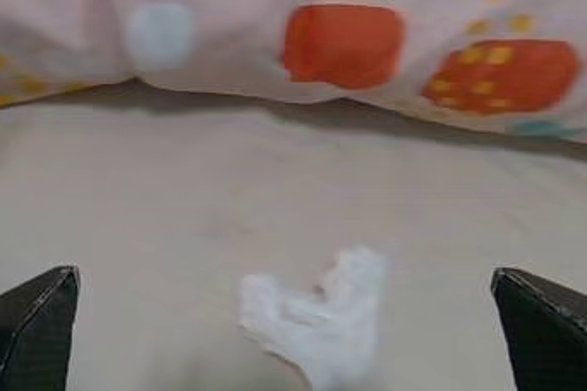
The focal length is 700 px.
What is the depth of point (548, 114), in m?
0.366
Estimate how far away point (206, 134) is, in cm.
41.9
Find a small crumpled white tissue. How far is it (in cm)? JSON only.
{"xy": [314, 312], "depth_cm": 35.6}
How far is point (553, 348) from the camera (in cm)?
9.4
